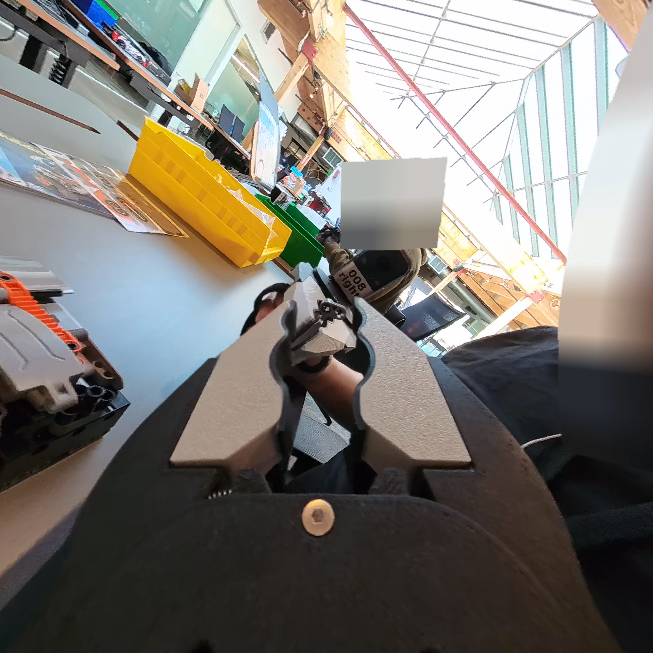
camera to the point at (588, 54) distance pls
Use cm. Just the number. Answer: 396.3
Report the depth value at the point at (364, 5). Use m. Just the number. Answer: 4.916
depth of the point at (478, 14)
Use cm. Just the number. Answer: 432.1
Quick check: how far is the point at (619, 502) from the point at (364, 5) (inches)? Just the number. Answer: 298.0
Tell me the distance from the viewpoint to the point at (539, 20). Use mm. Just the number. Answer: 3990
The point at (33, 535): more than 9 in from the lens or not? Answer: No
